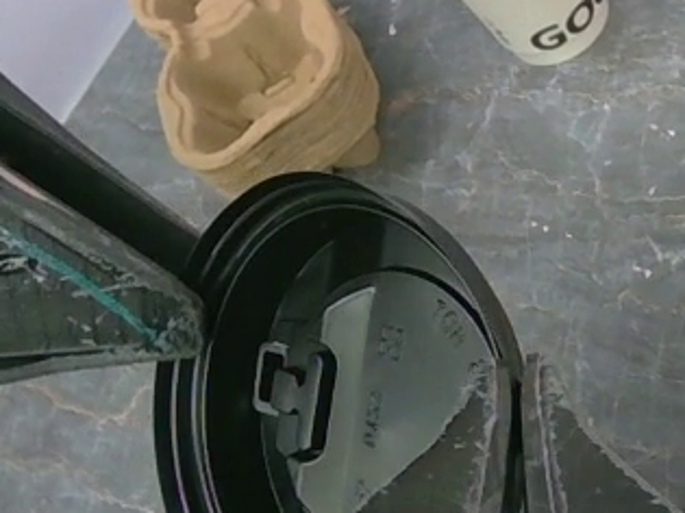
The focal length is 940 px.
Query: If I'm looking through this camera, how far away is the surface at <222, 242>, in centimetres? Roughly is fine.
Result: 20
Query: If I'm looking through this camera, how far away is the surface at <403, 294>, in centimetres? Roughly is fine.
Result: 18
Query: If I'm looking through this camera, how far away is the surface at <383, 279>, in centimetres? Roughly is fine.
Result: 19
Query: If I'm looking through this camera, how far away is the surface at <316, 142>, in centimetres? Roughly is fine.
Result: 49
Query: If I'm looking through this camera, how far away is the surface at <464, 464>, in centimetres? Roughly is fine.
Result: 10
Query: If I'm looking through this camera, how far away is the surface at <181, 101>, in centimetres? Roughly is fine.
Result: 52
